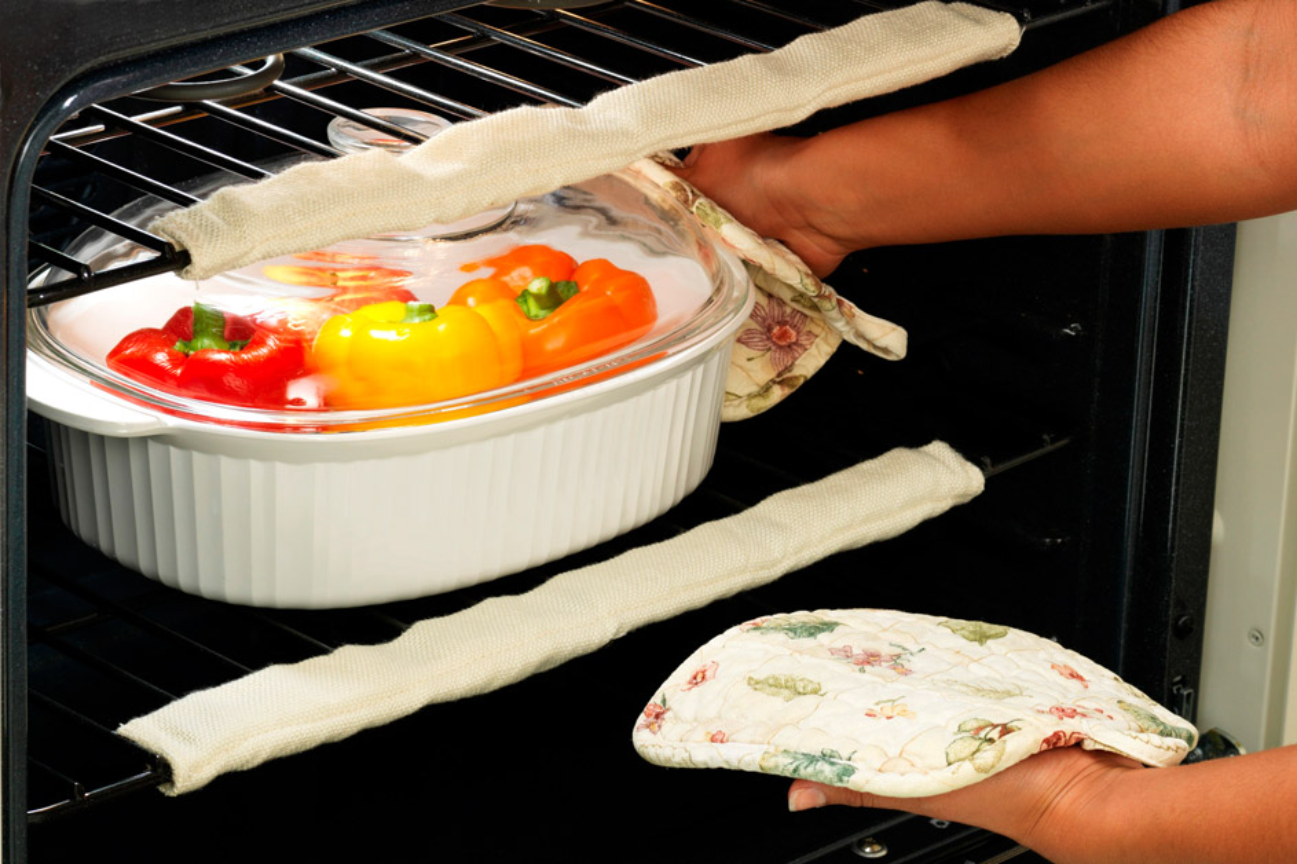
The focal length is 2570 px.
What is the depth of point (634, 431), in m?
1.089
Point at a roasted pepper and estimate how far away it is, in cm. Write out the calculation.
Position in the image: (414, 354)
Edges: (315, 362), (519, 346)
Size in the image = √((519 - 315)² + (362 - 346)²) = 205 px
Real size ≈ 8.0 cm
Depth = focal length · real size / size in the image = 2570 · 8.0 / 205 = 100.3 cm
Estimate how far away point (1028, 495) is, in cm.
128.1
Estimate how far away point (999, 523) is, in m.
1.297
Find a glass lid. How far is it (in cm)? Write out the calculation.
Position in the image: (403, 317)
Edges: (35, 350), (739, 273)
Size in the image = √((739 - 35)² + (350 - 273)²) = 708 px
Real size ≈ 28.5 cm
Depth = focal length · real size / size in the image = 2570 · 28.5 / 708 = 103.5 cm
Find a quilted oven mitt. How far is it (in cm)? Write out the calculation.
Position in the image: (893, 705)
Edges: (654, 700), (1194, 729)
Size in the image = √((1194 - 654)² + (729 - 700)²) = 541 px
Real size ≈ 21.3 cm
Depth = focal length · real size / size in the image = 2570 · 21.3 / 541 = 101.2 cm
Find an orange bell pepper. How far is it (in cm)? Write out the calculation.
Position in the image: (567, 310)
Edges: (449, 301), (655, 315)
Size in the image = √((655 - 449)² + (315 - 301)²) = 206 px
Real size ≈ 8.4 cm
Depth = focal length · real size / size in the image = 2570 · 8.4 / 206 = 104.8 cm
